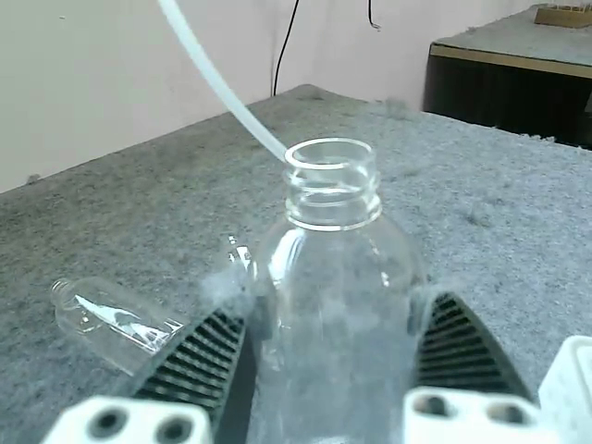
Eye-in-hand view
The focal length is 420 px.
Q: depth from camera for the spot at (356,46)
In inches, please. Leave out the unit.
A: 30.7
Q: From this vantage point, how far off is the spot at (289,105), in inches? Leave out the unit.
A: 26.2
Q: Between the spot at (356,46) and the spot at (406,22), what's the distance, in inches? Leave out the unit.
A: 6.8
Q: State how much farther from the camera the spot at (199,122) is than the spot at (587,203). In inches, please. Leave out the unit.
A: 7.3
Q: Give the depth of the spot at (247,131) relative to the camera. In inches, please. Leave out the unit.
A: 22.6
Q: Can you tell how far the spot at (44,318) is from the camera, in inches? Leave out the unit.
A: 11.4
Q: How far are the spot at (587,203) and the spot at (44,318) from each other, in inches? Leave out the unit.
A: 18.9
Q: How far from the camera would you say the spot at (406,22) is, in inches? Leave out the unit.
A: 34.3
